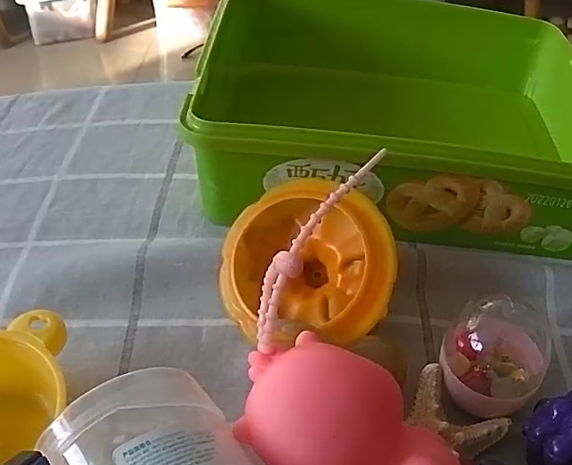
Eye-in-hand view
How far does the camera sit from the pink rubber toy at x=344, y=442? Round it. Answer in a sentence. Answer 'n/a' if you can't see it.
=> It's 20cm away.
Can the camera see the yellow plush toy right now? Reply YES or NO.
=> NO
